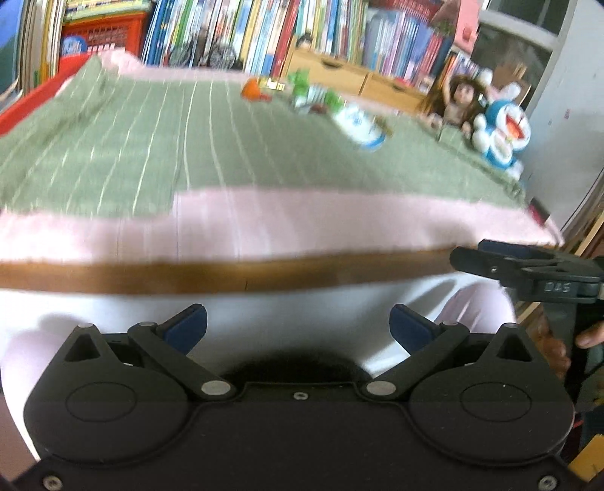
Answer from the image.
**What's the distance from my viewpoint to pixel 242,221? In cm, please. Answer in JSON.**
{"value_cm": 22}

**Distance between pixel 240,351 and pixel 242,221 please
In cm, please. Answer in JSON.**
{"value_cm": 23}

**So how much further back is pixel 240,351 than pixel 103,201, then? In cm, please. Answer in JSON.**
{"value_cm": 18}

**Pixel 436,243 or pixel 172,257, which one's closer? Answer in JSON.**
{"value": "pixel 172,257"}

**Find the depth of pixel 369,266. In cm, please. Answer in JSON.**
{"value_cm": 25}

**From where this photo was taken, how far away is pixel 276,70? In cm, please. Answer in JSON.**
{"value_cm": 64}

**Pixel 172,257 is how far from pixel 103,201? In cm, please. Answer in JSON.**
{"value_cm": 8}

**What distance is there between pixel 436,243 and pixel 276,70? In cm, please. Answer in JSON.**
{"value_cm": 60}

